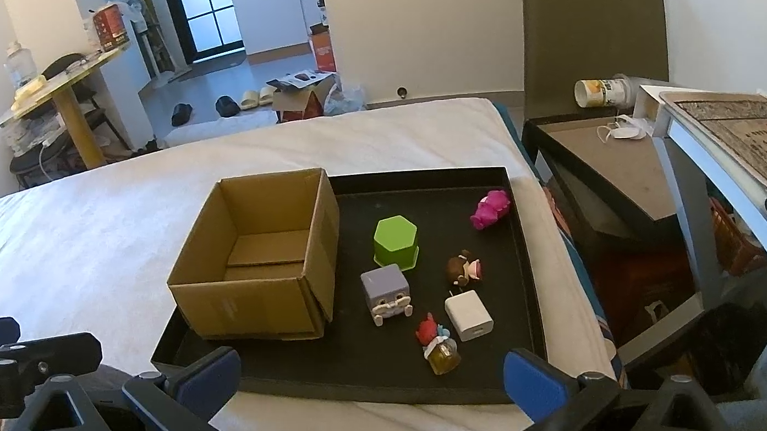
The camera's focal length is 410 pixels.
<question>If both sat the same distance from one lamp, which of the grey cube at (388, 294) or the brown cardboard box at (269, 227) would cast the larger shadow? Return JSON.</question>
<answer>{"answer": "the brown cardboard box"}</answer>
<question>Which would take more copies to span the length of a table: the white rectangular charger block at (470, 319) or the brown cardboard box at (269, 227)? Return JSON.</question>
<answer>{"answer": "the white rectangular charger block"}</answer>
